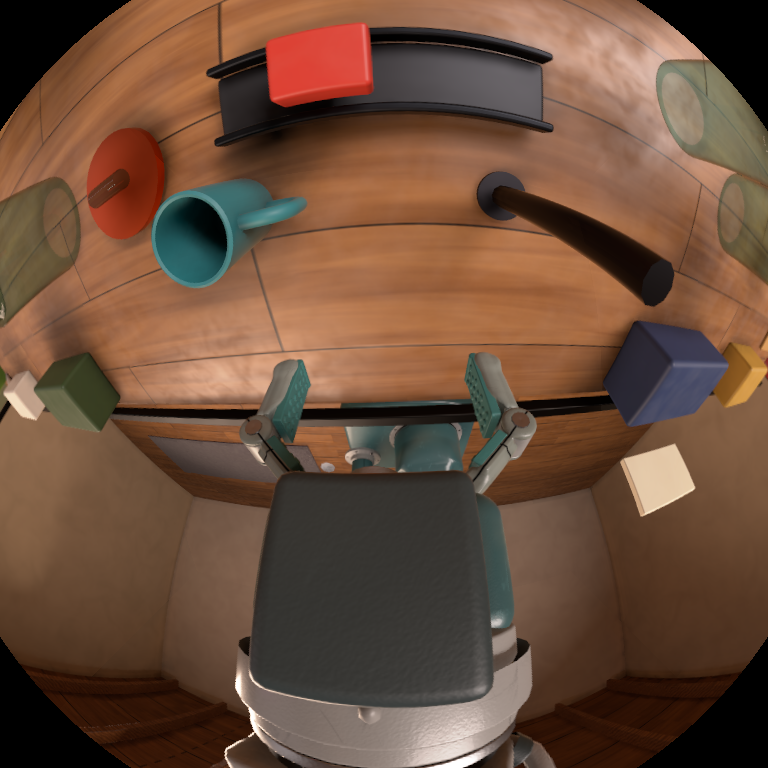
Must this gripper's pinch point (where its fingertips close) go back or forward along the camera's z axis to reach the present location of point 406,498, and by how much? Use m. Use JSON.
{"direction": "back", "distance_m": 0.083}

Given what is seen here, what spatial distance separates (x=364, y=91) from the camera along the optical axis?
0.098 meters

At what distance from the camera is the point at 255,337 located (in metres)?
0.285

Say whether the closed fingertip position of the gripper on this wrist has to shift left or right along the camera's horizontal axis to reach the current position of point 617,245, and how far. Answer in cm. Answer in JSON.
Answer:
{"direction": "right", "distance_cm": 8.7}

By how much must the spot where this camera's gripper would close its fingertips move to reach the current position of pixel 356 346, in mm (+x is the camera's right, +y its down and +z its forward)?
(-31, -33, 176)

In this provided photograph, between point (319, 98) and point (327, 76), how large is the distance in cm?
2.3

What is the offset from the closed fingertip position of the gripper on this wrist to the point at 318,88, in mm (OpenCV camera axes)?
(-37, -157, -33)

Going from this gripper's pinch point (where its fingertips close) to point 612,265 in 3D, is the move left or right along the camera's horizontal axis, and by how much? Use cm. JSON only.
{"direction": "right", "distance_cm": 8.7}

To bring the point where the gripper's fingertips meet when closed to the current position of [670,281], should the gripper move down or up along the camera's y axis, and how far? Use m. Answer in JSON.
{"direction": "up", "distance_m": 0.030}

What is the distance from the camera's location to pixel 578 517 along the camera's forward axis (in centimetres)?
303.6

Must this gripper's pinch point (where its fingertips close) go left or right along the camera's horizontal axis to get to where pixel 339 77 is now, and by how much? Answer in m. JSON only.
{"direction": "left", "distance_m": 0.025}

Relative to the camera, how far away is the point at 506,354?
0.990 ft

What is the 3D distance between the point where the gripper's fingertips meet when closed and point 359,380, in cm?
21.5

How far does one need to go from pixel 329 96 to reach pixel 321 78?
20mm

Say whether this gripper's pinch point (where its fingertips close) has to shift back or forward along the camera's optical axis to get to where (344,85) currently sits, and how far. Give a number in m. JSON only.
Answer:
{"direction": "back", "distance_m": 0.032}

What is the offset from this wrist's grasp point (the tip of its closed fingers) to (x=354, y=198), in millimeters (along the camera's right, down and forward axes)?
(-25, -142, 67)

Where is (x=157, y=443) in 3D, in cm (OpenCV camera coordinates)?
(-255.9, 67.2, 234.8)

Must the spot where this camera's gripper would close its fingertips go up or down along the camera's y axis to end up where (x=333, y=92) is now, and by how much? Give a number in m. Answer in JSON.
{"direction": "up", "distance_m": 0.162}

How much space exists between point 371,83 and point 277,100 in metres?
0.055

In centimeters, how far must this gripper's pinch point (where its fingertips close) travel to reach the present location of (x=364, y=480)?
8.4
